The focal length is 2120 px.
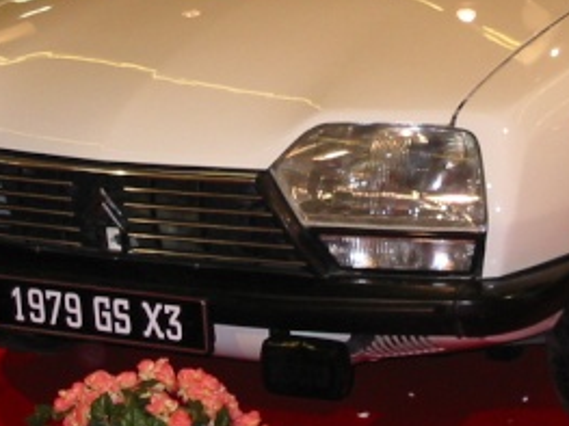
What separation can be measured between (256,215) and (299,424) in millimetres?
805

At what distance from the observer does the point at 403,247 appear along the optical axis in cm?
403

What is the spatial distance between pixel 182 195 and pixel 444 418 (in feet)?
3.17

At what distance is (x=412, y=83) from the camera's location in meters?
4.13

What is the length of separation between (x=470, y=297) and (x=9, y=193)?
97 centimetres

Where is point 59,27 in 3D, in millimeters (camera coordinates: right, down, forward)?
(-496, -410, 4684)

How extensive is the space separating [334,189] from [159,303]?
41 cm

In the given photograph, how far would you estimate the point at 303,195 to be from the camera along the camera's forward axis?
4.05 meters

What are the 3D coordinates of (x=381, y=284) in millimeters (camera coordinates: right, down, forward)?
(185, 135, 4027)

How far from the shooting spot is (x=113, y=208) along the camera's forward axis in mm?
4182

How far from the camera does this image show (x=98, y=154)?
13.7ft

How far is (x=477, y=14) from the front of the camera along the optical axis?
4478 mm

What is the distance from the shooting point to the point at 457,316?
3995 millimetres

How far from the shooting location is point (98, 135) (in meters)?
4.20

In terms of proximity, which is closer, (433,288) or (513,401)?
(433,288)

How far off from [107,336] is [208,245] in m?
0.28

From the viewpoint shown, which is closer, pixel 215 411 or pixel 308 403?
pixel 215 411

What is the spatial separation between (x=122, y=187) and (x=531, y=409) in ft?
3.87

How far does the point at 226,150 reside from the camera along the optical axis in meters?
4.08

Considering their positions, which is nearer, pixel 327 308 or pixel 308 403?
pixel 327 308

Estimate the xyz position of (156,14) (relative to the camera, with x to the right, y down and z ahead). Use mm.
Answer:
(-281, -439, 4672)
